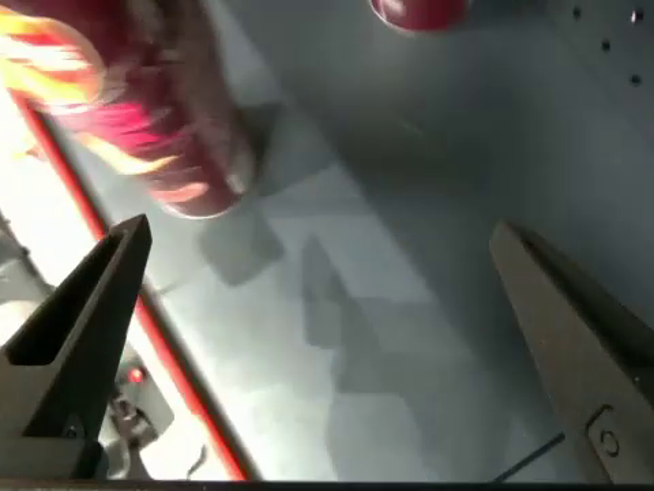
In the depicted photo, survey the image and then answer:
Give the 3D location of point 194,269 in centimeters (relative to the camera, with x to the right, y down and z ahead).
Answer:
(-7.8, 1.4, 25.7)

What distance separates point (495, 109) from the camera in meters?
0.28

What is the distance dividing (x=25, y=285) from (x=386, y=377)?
34.5cm

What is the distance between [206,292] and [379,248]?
103 millimetres

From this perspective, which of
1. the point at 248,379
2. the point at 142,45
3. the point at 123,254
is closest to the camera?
the point at 123,254

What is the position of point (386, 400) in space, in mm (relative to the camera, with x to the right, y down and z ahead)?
(32, 85, 249)

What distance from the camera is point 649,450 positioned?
7.3cm

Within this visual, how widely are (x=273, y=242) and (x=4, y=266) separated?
301mm

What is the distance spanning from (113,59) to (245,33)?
191mm

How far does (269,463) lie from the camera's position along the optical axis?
23.9cm

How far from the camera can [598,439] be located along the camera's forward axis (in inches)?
3.35

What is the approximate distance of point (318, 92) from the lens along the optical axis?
277 millimetres

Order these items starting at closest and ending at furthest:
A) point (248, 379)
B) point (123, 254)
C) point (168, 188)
point (123, 254), point (168, 188), point (248, 379)

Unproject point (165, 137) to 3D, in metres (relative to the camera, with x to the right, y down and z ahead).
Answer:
(-0.058, -0.039, 0.155)

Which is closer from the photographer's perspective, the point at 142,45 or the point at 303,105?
the point at 142,45

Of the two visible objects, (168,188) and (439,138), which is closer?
(168,188)

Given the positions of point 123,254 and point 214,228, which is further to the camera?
point 214,228

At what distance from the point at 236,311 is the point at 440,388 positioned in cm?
12.1

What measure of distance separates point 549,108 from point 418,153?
81 mm

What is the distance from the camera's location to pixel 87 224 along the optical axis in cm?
25.4

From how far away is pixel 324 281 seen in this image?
259 millimetres

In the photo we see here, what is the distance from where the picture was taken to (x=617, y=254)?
0.860 ft

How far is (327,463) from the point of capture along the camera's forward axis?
9.45 inches
